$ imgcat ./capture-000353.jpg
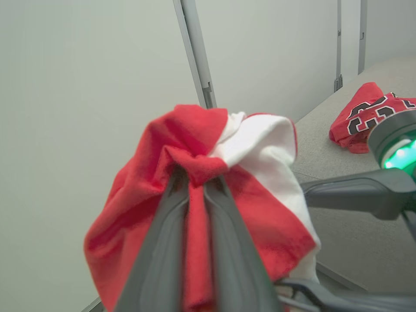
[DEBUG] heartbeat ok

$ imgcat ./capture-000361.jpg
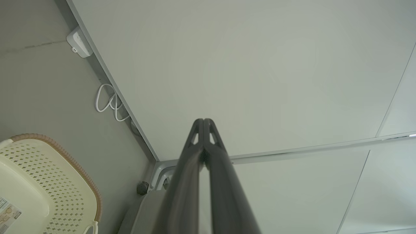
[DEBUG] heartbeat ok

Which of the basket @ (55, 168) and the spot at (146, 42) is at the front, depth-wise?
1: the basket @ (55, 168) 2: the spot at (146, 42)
1: the basket @ (55, 168)
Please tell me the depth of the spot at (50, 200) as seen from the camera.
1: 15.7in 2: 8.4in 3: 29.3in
1: 15.7in
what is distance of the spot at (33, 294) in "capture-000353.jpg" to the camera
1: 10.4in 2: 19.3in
2: 19.3in
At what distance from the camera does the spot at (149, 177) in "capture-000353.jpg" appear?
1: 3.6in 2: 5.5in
1: 3.6in
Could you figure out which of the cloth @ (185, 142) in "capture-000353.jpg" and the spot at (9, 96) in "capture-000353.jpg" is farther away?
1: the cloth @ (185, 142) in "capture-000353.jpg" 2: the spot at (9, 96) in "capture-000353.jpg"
2: the spot at (9, 96) in "capture-000353.jpg"
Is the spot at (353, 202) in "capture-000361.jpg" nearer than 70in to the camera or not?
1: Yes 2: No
1: Yes
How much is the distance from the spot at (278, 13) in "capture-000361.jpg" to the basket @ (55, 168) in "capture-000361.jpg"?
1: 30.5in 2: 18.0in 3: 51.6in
1: 30.5in
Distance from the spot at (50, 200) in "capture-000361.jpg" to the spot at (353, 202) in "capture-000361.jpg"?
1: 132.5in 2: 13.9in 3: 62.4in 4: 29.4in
3: 62.4in
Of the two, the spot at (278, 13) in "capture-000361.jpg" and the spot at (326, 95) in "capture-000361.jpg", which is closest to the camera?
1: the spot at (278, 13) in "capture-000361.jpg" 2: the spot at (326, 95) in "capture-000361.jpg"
1: the spot at (278, 13) in "capture-000361.jpg"
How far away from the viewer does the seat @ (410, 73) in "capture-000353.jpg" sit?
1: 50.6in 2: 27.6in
2: 27.6in
